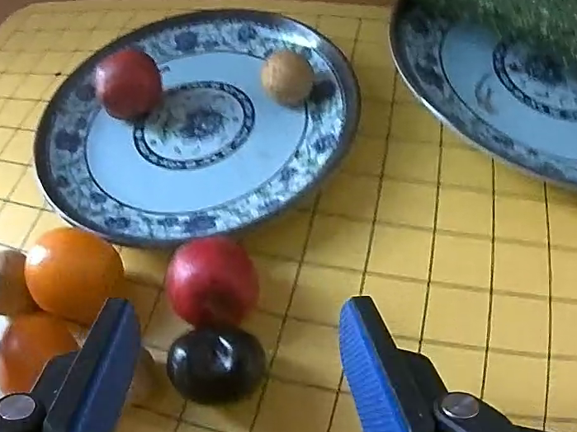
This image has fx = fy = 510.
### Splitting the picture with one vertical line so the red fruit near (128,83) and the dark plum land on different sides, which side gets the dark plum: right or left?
Right

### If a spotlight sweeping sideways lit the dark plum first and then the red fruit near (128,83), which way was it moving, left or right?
Left

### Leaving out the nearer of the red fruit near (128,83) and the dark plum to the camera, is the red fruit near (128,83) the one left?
Yes

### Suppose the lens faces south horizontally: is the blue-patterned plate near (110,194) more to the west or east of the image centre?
East

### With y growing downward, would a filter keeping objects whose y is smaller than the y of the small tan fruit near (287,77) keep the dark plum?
No

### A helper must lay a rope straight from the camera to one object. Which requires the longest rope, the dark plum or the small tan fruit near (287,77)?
The small tan fruit

